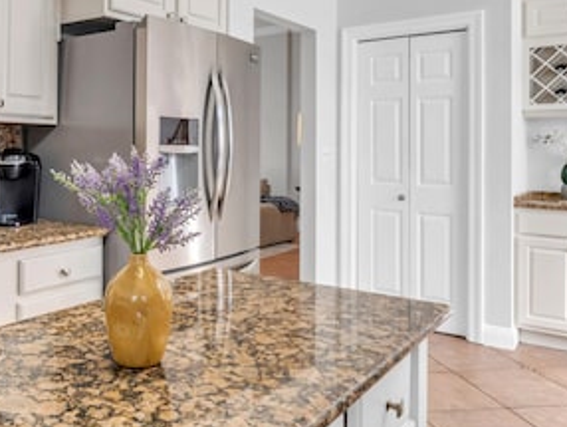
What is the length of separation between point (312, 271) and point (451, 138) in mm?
1333

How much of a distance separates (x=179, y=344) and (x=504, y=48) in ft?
11.6

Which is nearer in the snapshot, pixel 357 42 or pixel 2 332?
pixel 2 332

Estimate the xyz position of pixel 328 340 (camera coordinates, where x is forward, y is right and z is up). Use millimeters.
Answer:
(1175, 74, -230)

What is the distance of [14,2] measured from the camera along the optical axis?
7.78ft

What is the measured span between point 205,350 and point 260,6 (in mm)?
2911

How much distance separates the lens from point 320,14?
4.29 m

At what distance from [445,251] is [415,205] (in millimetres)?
363

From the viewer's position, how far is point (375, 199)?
458cm

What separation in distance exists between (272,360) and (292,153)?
24.9 feet

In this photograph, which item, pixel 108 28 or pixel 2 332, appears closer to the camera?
pixel 2 332

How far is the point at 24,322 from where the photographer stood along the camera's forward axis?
1199 mm

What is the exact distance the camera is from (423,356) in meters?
1.40

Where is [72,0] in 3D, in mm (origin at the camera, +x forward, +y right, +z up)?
(2547, -985, 988)

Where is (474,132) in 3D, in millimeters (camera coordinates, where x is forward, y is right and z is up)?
(4118, 1236, 565)

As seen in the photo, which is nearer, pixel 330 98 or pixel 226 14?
pixel 226 14

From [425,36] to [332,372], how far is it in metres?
3.69

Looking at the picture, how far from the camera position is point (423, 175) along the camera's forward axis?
4.38 metres

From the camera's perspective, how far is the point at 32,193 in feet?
8.71

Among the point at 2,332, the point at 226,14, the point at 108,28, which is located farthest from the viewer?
the point at 226,14

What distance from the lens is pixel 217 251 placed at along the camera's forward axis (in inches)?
117

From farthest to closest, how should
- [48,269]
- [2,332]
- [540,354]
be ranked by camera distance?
1. [540,354]
2. [48,269]
3. [2,332]

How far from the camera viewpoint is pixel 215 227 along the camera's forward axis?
293 cm
